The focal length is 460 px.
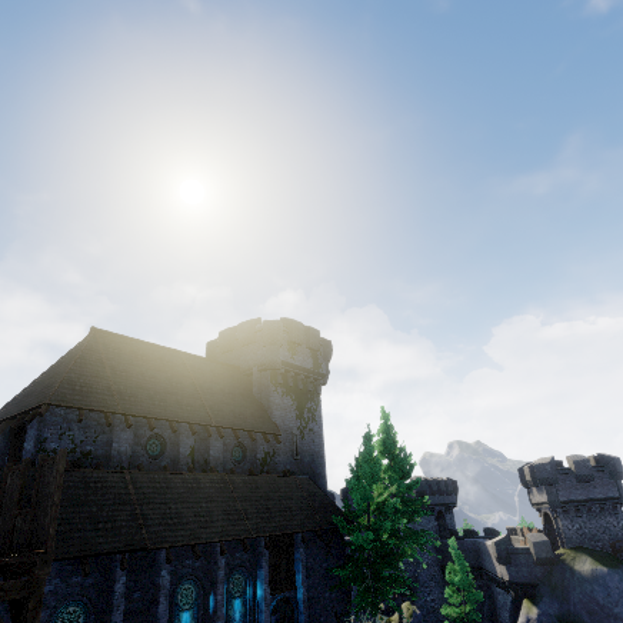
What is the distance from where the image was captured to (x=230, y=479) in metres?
25.0

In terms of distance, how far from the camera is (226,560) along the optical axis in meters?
21.5

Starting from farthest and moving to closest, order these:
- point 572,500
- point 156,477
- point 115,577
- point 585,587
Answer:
point 572,500 → point 585,587 → point 156,477 → point 115,577

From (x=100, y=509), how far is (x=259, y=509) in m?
8.96

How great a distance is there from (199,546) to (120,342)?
41.4 ft

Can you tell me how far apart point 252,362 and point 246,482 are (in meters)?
10.2

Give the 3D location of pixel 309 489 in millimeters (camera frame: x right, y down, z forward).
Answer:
(-180, 11843, 29399)

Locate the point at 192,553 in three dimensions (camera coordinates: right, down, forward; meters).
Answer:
(-5.38, 11.04, 20.21)

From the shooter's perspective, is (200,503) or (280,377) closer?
(200,503)

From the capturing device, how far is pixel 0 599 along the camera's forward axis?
8860mm

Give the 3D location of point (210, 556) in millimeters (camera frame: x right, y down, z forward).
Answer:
(-4704, 11562, 20908)

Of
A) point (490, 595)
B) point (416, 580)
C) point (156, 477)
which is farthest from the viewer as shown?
point (416, 580)

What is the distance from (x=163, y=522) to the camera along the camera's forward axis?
1968 cm

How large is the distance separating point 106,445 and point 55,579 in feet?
22.1

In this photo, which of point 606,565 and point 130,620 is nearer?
point 130,620

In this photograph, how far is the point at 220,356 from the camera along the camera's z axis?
3642 cm

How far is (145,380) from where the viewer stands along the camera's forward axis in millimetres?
25679

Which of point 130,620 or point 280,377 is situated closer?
point 130,620

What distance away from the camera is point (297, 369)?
34879mm

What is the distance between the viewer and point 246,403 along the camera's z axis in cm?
3122

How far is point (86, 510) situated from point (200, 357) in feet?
49.0

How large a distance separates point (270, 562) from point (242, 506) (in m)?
3.27

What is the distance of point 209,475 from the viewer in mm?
24092
